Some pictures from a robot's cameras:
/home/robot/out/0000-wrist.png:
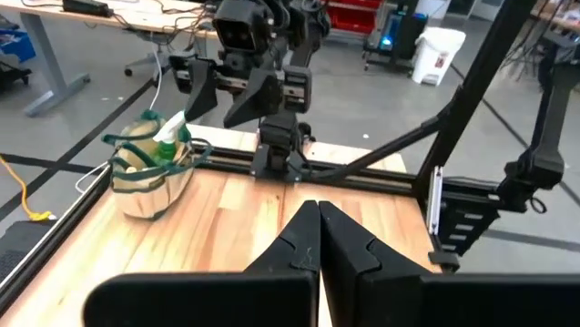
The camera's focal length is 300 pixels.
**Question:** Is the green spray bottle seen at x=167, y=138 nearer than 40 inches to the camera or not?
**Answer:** yes

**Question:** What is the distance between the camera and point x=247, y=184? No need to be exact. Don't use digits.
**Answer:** twenty-eight inches

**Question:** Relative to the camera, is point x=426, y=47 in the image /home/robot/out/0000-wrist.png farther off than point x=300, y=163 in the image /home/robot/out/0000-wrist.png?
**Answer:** yes

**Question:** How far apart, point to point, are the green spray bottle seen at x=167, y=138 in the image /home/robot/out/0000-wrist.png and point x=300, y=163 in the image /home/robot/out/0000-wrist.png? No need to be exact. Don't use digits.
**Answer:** thirteen inches

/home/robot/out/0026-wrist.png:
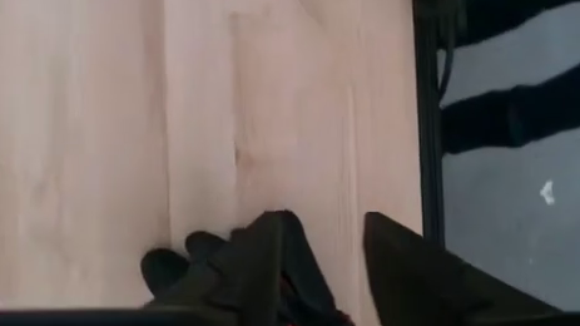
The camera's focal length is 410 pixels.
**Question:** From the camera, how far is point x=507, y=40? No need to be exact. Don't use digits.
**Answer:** forty-five inches

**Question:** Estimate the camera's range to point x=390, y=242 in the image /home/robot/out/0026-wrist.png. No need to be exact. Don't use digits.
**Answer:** three inches

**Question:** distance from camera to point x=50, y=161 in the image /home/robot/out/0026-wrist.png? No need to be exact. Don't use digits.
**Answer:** ten inches

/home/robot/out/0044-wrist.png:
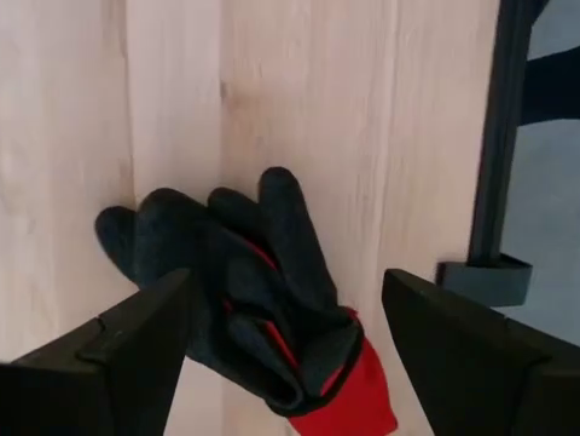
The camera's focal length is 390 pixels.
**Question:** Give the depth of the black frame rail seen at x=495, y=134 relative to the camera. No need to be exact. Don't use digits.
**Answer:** nine inches

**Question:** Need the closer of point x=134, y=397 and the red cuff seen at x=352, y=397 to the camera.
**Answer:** point x=134, y=397

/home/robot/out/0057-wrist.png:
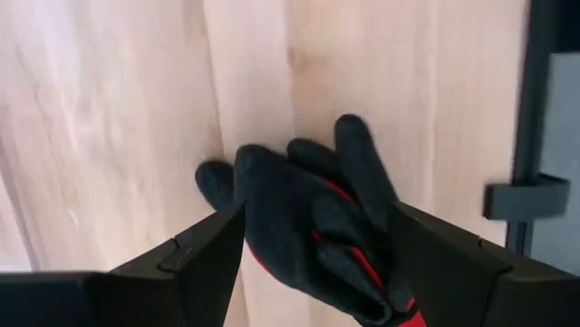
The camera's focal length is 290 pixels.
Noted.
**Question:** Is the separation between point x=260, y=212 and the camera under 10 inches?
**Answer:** yes

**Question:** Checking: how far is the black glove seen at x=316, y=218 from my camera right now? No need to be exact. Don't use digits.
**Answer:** six inches

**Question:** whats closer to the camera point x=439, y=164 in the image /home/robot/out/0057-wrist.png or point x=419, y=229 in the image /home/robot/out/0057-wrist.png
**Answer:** point x=419, y=229 in the image /home/robot/out/0057-wrist.png

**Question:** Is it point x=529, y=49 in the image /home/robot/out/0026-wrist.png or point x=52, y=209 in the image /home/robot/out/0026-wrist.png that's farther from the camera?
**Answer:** point x=529, y=49 in the image /home/robot/out/0026-wrist.png

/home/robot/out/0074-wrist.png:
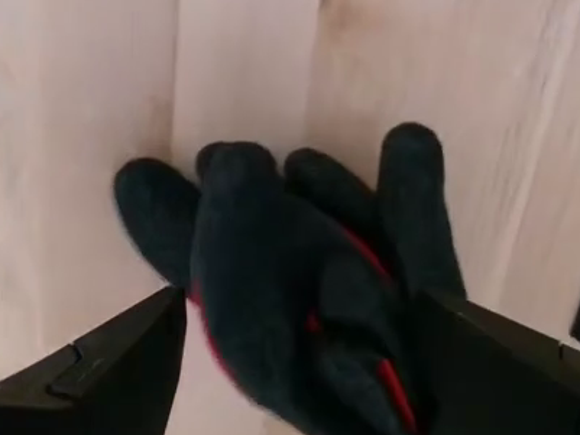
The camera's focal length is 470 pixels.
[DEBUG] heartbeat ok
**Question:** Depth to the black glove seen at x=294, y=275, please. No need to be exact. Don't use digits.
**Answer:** five inches

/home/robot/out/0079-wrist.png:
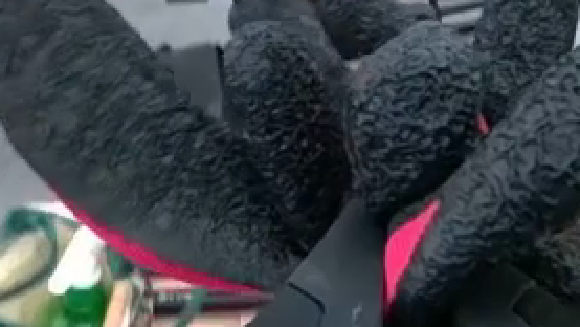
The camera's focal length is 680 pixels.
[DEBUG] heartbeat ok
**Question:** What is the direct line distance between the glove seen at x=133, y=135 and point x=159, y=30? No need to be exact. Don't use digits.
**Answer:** one hundred twenty-three inches

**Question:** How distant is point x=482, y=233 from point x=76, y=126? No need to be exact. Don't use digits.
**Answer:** three inches

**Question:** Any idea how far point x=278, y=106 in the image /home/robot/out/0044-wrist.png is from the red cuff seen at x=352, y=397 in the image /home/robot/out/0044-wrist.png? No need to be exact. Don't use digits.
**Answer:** six inches

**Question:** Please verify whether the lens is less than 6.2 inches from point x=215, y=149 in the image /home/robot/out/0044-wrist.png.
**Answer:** no

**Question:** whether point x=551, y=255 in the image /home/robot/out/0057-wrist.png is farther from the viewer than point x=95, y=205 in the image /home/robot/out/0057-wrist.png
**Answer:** yes

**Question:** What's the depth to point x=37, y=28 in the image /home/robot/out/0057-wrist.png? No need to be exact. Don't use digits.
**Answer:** six inches

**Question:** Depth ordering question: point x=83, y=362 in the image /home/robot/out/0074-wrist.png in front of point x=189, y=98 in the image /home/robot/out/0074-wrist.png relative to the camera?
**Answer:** yes

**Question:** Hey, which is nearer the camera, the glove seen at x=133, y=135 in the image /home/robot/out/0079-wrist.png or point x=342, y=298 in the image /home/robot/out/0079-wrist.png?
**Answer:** point x=342, y=298 in the image /home/robot/out/0079-wrist.png

